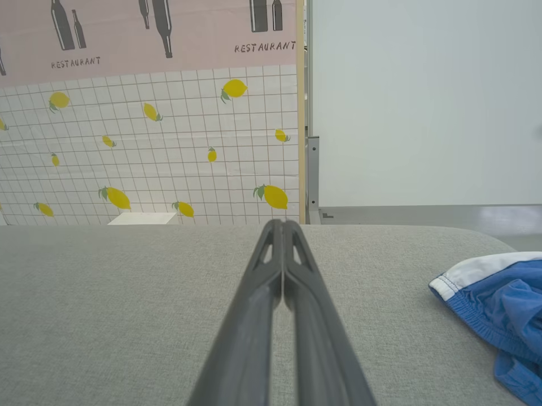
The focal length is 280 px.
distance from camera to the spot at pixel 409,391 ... 8 inches
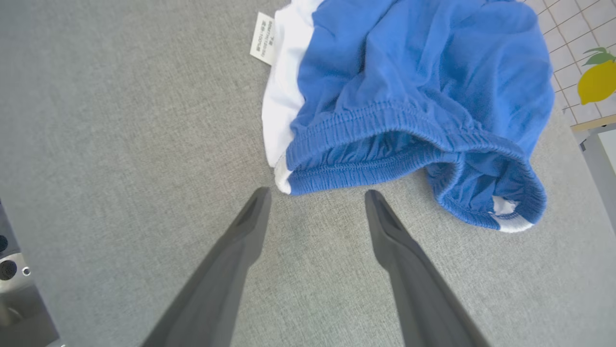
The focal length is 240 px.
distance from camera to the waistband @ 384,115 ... 4 inches
